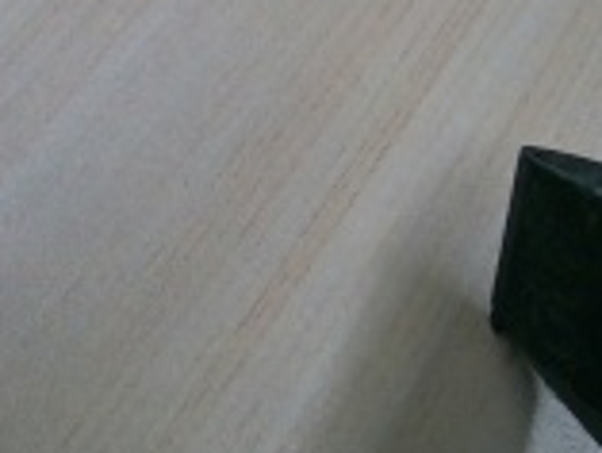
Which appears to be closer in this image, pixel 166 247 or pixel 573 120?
pixel 166 247

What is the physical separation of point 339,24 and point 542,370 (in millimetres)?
57

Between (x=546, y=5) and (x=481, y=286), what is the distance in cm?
4.9

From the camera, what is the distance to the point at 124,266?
0.107 meters

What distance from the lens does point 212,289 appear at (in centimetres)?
10.9

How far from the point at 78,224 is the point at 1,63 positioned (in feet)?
0.091

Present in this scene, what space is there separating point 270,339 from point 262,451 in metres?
0.013

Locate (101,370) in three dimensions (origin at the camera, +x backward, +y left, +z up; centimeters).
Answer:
(-10.2, 2.5, -1.8)

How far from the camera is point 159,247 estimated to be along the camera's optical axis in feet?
0.359

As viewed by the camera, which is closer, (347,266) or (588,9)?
(347,266)

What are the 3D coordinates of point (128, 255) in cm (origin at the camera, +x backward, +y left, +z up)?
(-10.8, 2.3, -0.4)

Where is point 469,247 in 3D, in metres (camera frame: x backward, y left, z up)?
(-0.119, -0.021, -0.002)

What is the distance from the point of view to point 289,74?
0.124 m

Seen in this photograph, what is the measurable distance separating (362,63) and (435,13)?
1.5 cm

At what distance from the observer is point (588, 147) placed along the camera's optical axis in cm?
12.9

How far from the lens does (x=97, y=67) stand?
0.385 feet

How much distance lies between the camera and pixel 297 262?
0.370 ft

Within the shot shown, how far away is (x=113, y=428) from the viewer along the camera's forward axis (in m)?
0.100

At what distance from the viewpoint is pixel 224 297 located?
0.109m

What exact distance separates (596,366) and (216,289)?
0.043 m
